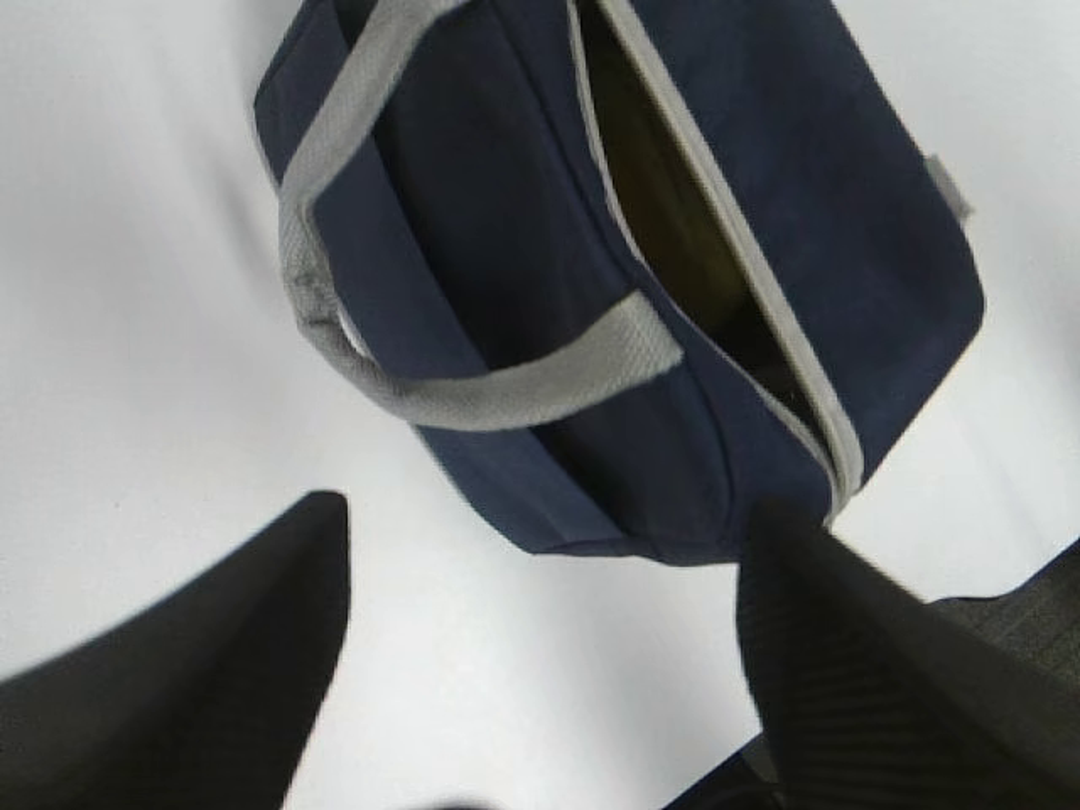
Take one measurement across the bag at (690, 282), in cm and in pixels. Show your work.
Actual size ≈ 20.3 cm
Endpoints: (286, 282), (977, 282)
Size in the image = 977 - 286 = 691 px
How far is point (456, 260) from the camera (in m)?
0.247
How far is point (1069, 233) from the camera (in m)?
0.473
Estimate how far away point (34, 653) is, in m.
0.343
